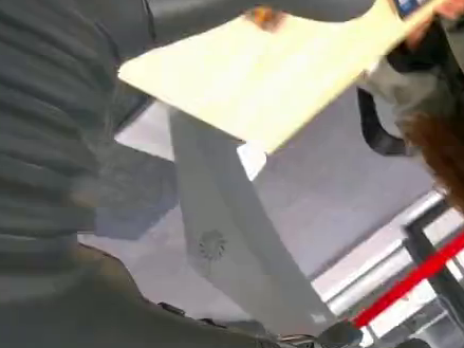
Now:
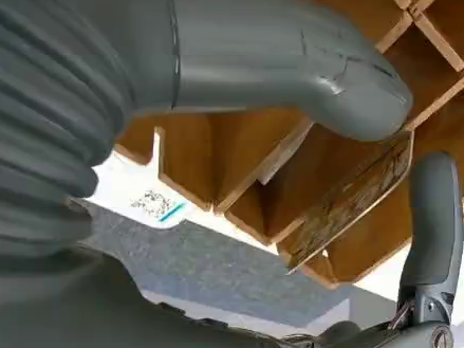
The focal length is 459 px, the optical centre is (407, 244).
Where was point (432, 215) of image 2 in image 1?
out of view
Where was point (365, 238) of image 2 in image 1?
out of view
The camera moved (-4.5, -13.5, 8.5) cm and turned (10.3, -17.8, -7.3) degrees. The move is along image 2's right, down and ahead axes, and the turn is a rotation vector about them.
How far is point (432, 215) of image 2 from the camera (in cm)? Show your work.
Match in image 1: out of view, so can't triangulate
Depth by eye ≈ 13.6 cm
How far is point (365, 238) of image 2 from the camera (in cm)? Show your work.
Match in image 1: out of view, so can't triangulate
Depth by eye ≈ 20.0 cm
